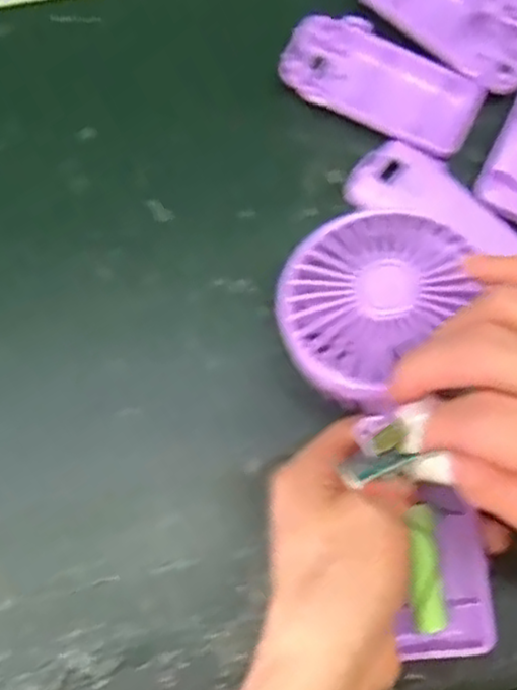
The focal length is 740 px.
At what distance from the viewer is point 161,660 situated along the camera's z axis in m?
0.318

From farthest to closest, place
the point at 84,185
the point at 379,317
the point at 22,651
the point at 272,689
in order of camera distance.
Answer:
the point at 84,185, the point at 22,651, the point at 379,317, the point at 272,689

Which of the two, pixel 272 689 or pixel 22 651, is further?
pixel 22 651

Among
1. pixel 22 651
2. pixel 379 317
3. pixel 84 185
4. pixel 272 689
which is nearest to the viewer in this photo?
pixel 272 689

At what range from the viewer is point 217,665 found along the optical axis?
0.319m

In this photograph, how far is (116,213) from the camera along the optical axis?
0.362 metres

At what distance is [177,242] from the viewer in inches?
14.23

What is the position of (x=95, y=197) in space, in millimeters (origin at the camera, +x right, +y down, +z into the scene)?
(-78, -71, 361)

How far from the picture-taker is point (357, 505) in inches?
9.91

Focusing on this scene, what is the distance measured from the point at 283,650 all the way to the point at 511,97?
289mm

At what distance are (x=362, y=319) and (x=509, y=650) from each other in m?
0.163

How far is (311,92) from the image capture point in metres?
0.370

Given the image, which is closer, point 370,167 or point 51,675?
point 51,675

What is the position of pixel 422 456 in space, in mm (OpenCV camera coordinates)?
(56, 38, 248)

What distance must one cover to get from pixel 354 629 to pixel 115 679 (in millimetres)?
130

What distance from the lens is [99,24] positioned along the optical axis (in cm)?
39.5

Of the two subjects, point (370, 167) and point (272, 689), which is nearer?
point (272, 689)

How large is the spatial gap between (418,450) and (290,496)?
0.177 feet

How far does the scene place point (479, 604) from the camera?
0.275 metres

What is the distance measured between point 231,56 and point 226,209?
88 millimetres

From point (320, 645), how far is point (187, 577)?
10.3 centimetres

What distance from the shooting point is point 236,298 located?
353mm

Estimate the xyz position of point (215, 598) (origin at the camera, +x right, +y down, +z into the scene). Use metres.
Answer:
(-0.019, 0.111, 0.322)
